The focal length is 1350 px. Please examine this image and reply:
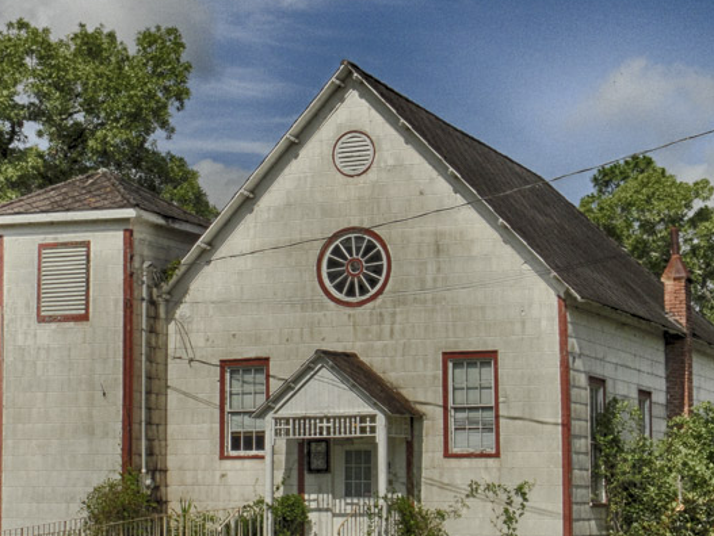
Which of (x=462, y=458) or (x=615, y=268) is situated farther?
(x=615, y=268)

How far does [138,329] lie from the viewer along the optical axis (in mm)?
26817

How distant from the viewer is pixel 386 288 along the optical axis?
26.0m

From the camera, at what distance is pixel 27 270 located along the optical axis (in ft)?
89.4

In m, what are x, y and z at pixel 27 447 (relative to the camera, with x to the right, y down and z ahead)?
(-6.58, 3.58, 26.71)

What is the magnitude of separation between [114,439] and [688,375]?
13.6 m

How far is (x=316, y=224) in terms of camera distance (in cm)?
2669

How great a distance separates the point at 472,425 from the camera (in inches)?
981

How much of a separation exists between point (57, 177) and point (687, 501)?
24810 mm

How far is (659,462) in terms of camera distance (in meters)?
23.2

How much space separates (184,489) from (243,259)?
4759 mm

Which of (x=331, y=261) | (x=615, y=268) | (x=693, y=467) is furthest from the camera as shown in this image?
(x=615, y=268)

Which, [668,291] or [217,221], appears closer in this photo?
[217,221]

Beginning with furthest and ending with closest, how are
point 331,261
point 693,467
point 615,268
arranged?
point 615,268 > point 331,261 > point 693,467

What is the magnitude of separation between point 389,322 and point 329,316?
1265 millimetres

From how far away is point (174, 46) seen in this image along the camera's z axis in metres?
42.3

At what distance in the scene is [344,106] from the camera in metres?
26.5

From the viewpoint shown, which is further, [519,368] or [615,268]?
[615,268]

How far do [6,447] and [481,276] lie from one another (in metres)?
10.1

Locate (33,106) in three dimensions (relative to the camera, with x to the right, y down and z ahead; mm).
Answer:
(-9657, -4833, 40184)

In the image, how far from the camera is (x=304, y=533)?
1009 inches

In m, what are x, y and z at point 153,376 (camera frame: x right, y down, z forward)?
(-4.10, 2.20, 27.09)

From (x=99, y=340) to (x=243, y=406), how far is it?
3144mm
